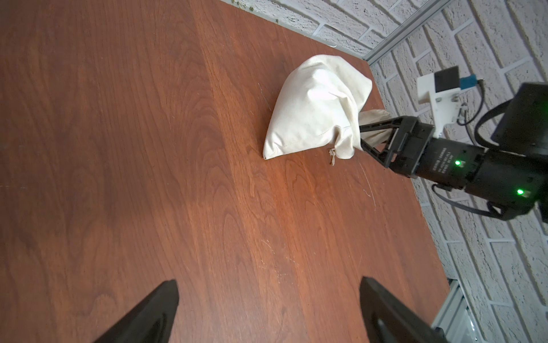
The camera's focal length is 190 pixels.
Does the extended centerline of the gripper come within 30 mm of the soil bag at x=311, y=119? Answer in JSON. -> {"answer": false}
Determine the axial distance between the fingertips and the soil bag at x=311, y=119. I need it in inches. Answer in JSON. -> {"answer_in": 8.6}
